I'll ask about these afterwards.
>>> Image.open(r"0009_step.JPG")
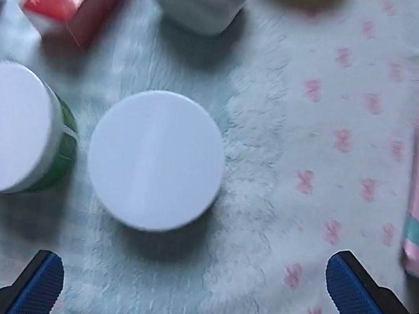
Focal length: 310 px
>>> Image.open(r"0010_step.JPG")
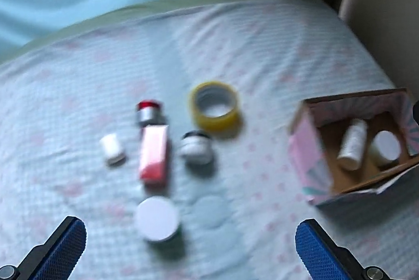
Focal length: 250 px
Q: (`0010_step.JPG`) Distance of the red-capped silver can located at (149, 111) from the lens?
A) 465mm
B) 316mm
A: A
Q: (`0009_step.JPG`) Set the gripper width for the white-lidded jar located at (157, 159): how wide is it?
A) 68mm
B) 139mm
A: A
